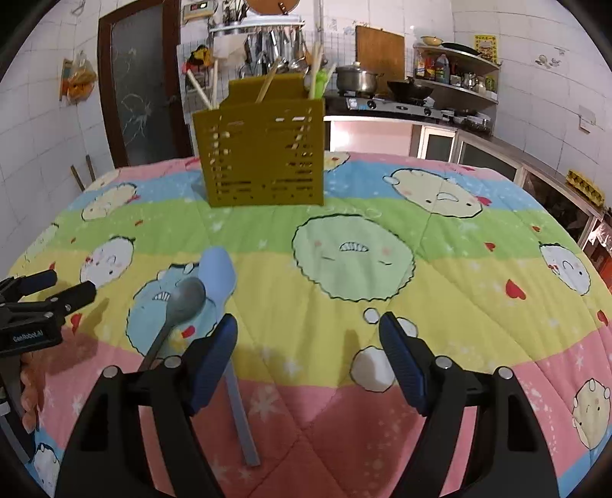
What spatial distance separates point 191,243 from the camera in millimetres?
230

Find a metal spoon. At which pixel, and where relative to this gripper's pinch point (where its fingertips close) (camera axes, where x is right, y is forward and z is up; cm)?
(183,299), offset (-9.8, 3.6, -0.1)

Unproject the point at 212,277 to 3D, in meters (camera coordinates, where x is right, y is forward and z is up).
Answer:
(-0.076, 0.177, -0.021)

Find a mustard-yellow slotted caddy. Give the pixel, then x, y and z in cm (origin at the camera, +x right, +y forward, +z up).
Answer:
(264, 153), at (-4.9, 25.0, 11.2)

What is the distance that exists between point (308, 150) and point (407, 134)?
1.274 metres

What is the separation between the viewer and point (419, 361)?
0.073 metres

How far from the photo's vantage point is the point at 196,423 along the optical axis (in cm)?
9.8

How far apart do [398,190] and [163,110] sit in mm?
1638

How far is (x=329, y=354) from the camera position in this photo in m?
0.140

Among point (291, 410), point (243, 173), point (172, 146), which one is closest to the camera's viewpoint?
point (291, 410)

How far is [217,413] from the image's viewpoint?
0.348 feet

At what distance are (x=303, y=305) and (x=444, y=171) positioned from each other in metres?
0.370

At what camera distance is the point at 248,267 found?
7.92 inches

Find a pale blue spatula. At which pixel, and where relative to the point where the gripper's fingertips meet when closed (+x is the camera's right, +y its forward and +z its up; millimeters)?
(217, 268), offset (-74, 55, 22)

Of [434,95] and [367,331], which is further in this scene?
[434,95]

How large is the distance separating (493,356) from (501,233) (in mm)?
178

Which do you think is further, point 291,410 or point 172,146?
point 172,146

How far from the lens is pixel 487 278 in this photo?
17.3cm

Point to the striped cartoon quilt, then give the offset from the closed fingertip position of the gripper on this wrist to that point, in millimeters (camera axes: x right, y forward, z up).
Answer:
(440, 268), offset (120, 61, 21)

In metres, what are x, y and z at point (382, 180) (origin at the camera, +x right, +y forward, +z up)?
(0.114, 0.331, 0.107)

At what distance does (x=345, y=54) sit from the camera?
3.976ft
